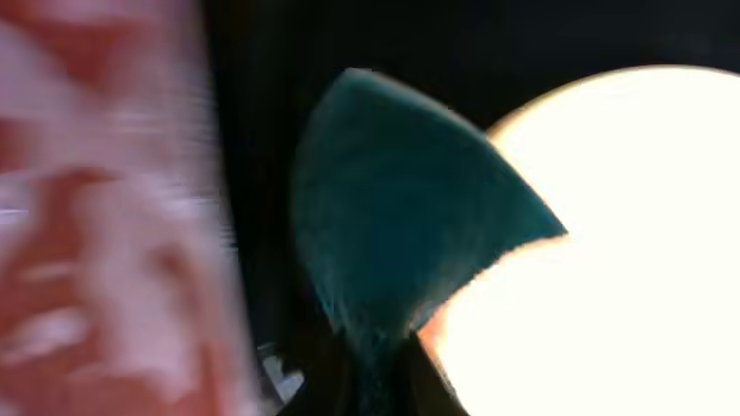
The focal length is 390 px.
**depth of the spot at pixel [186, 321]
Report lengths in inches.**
Approximately 5.7 inches.

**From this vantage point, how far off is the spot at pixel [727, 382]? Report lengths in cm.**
Approximately 16.3 centimetres.

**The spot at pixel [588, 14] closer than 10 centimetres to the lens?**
No.

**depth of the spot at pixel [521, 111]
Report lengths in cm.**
Approximately 14.5 centimetres.

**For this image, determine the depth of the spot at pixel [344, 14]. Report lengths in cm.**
Approximately 13.5 centimetres.

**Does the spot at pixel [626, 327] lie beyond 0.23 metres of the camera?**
No.

